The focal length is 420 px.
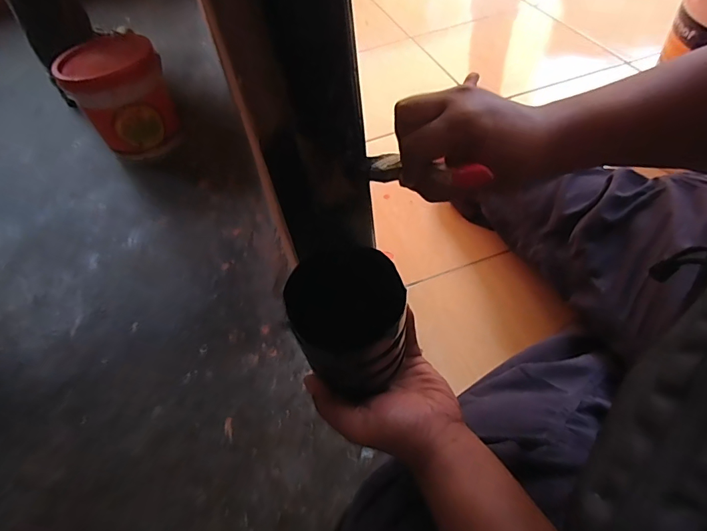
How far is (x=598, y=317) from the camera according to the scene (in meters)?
0.497

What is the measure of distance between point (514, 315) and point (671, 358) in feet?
1.343

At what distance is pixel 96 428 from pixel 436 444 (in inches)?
19.08

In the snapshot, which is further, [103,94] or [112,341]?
[103,94]

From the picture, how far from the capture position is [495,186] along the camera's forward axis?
1.044ft

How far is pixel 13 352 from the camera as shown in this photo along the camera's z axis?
0.648 m

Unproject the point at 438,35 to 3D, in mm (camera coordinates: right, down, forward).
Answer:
(235, -639, 1163)

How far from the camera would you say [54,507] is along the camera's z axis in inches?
19.08

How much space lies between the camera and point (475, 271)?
2.235 feet

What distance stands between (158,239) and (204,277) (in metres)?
0.136

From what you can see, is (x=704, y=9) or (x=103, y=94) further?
(x=103, y=94)

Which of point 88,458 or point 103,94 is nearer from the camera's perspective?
point 88,458

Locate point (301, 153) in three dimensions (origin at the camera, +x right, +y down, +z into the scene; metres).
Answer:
(-0.052, -0.112, 0.417)

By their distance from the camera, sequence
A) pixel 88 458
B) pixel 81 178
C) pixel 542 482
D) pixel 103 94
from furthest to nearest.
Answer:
pixel 81 178, pixel 103 94, pixel 88 458, pixel 542 482

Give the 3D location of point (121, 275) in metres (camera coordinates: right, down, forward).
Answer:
(-0.392, 0.016, 0.707)

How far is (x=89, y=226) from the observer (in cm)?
80.4

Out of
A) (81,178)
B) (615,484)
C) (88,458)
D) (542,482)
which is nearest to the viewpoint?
(615,484)

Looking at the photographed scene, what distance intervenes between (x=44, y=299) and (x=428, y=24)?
143.9 centimetres

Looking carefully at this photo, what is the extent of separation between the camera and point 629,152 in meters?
0.317

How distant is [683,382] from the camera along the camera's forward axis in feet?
0.682

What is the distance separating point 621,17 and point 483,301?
1232 millimetres

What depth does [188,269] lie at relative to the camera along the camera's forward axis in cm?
73.3

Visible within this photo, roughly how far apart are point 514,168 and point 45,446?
64.3 cm
